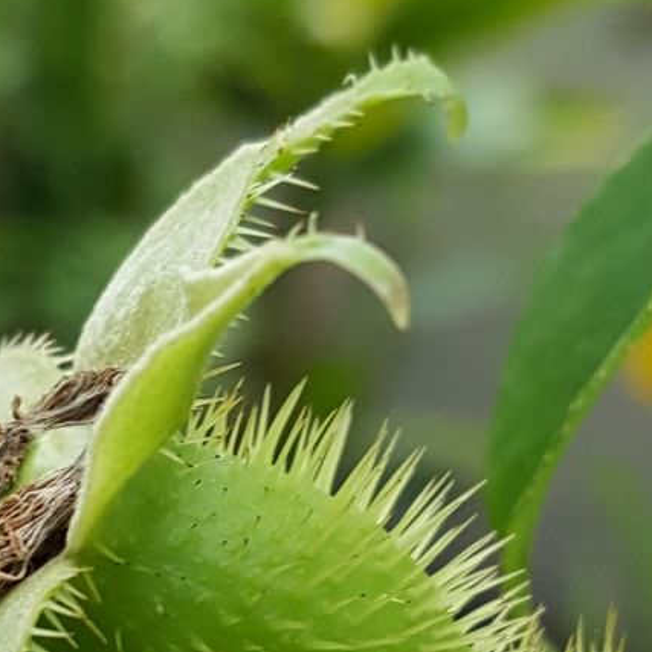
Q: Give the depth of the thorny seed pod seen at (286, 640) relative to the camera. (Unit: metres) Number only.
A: 0.13
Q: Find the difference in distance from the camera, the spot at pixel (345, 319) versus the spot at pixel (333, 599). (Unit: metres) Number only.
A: 0.55
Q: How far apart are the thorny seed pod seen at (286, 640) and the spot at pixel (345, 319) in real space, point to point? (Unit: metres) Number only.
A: 0.56
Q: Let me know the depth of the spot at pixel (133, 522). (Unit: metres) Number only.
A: 0.13
